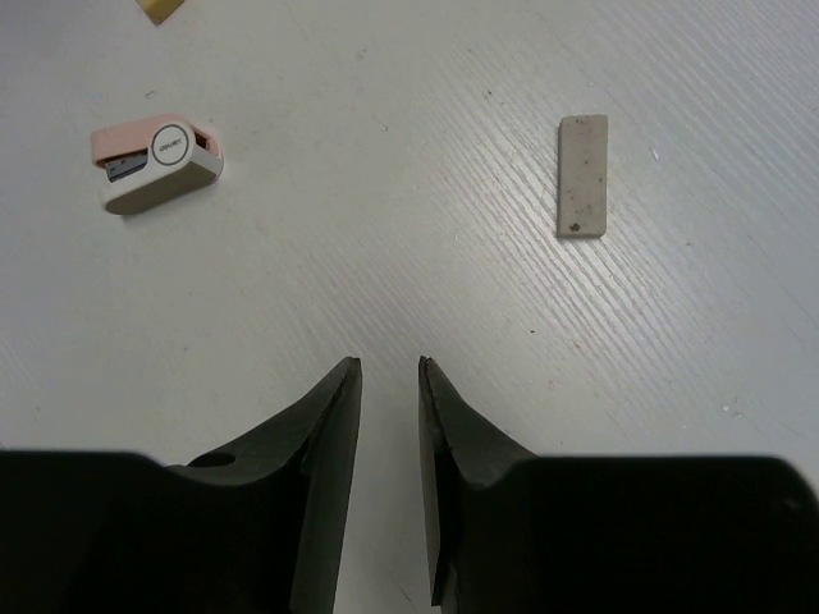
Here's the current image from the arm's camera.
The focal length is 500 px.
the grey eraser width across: 2.1 cm.
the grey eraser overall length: 5.6 cm.
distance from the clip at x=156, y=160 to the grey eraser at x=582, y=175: 20.6 cm.
